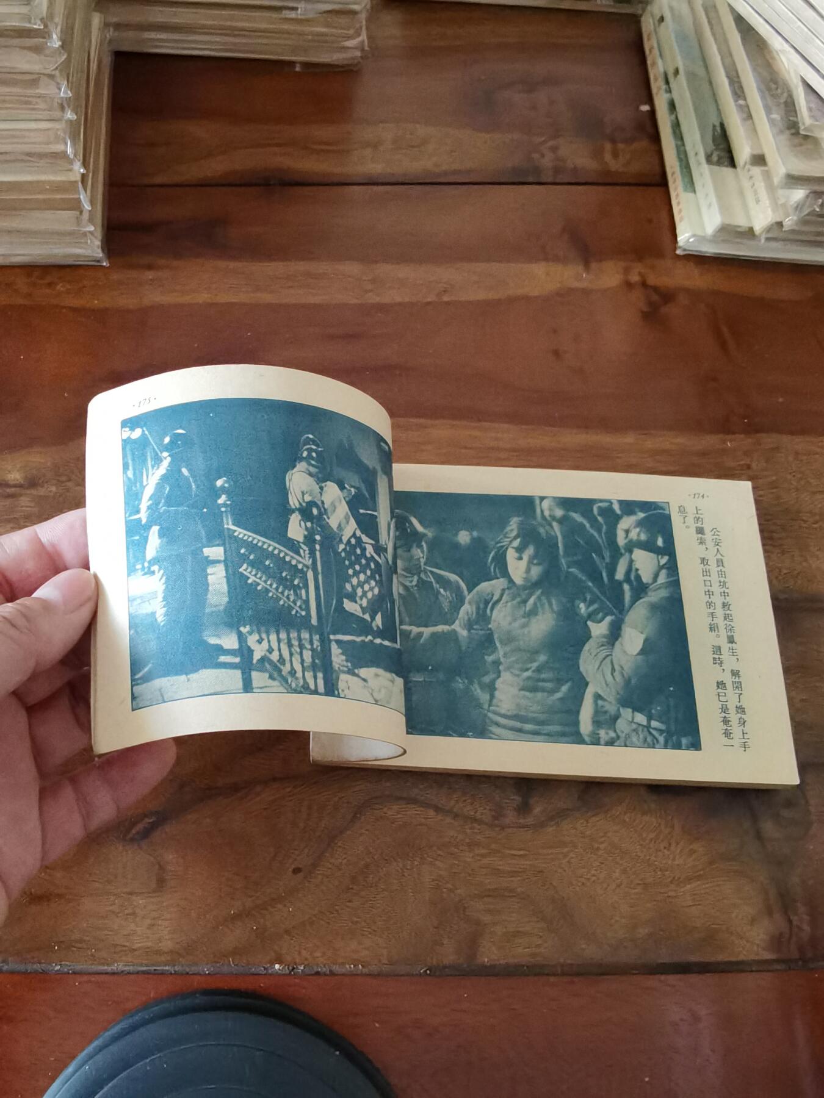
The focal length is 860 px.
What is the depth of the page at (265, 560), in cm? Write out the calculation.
Edges: (245, 366), (245, 729)
Real size ≈ 9.0 cm
Apparent size = 729 - 366 = 363 px
Distance = focal length * real size / apparent size = 860 * 9.0 / 363 = 21.3 cm
